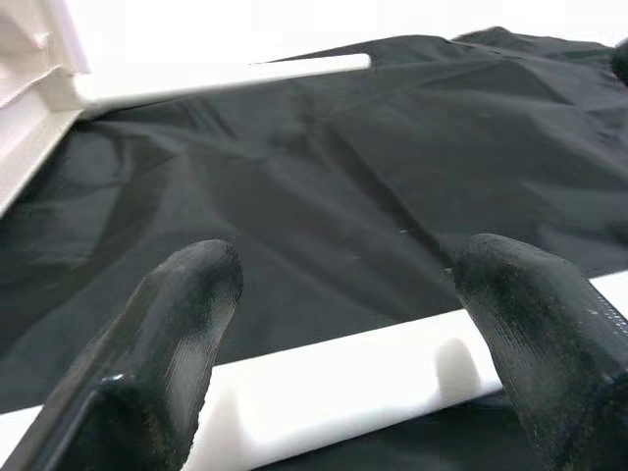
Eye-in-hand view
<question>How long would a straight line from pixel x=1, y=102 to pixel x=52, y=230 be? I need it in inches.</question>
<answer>4.1 in or so.</answer>
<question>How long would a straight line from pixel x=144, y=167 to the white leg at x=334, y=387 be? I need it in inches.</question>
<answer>11.3 in or so.</answer>
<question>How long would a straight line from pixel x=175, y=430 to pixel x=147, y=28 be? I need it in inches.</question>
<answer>23.4 in or so.</answer>
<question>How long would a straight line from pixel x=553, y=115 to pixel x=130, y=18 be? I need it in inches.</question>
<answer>20.2 in or so.</answer>
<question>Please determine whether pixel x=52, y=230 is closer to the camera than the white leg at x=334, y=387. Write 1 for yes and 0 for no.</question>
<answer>0</answer>
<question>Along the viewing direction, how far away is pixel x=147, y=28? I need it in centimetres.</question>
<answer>About 53.3 cm.</answer>
